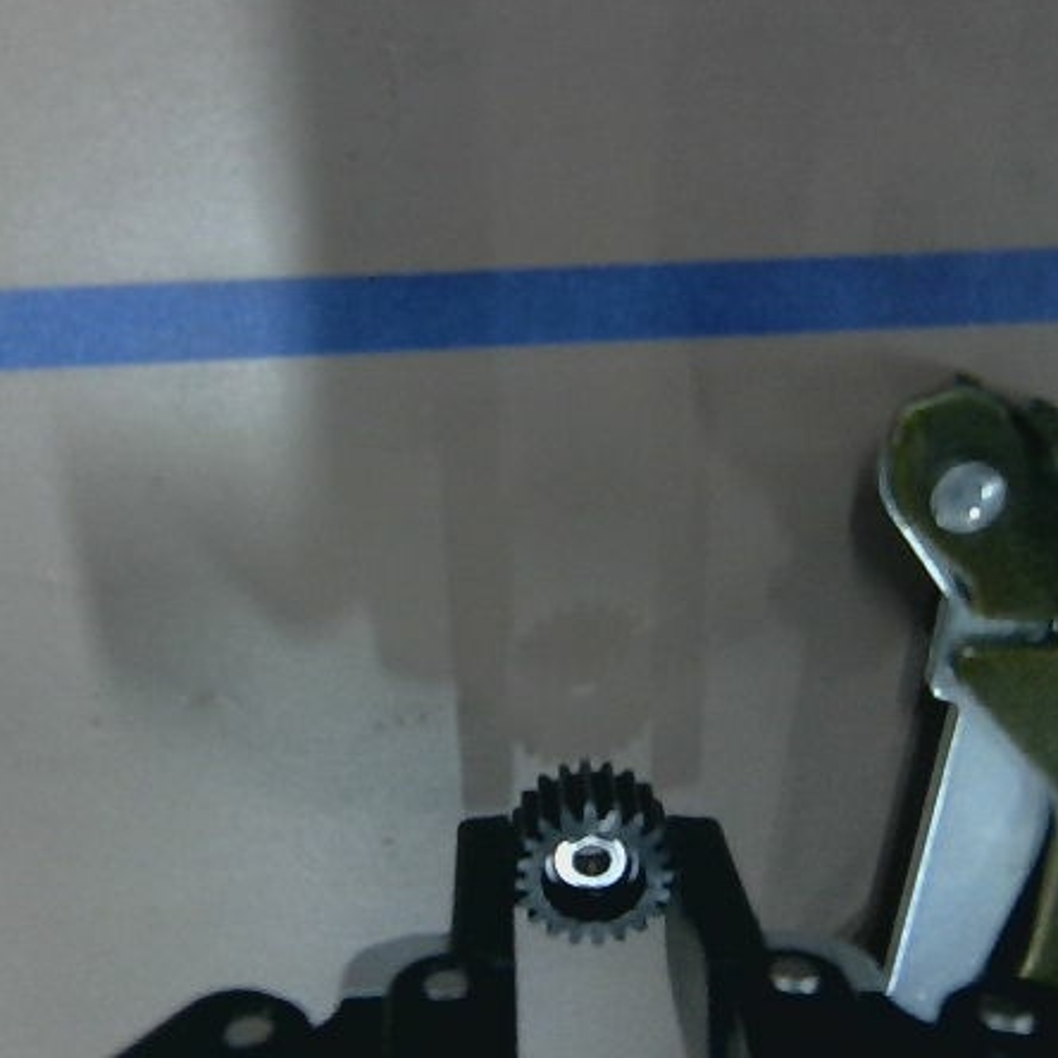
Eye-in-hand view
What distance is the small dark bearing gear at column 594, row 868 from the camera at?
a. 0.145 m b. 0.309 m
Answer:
a.
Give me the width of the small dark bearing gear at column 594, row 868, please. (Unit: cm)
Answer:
1.9 cm
